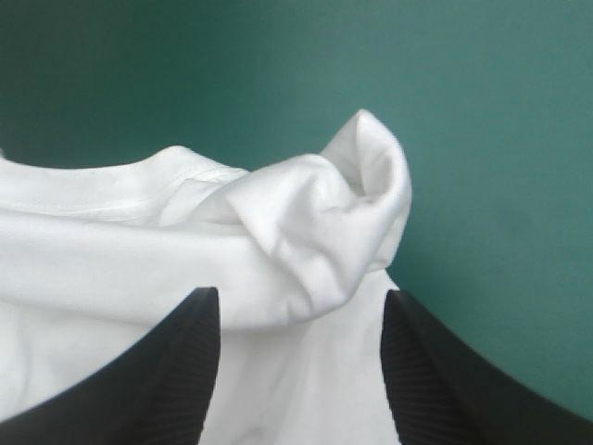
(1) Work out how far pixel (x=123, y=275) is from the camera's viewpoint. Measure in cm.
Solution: 16.1 cm, roughly.
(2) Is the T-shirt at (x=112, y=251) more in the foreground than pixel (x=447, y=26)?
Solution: Yes.
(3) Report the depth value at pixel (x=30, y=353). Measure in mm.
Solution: 222 mm or so.
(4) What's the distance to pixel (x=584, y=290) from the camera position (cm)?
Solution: 18.9 cm, roughly.
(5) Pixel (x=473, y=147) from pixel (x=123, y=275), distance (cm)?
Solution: About 14.8 cm.
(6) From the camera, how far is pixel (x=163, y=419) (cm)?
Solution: I'd say 7.7 cm.
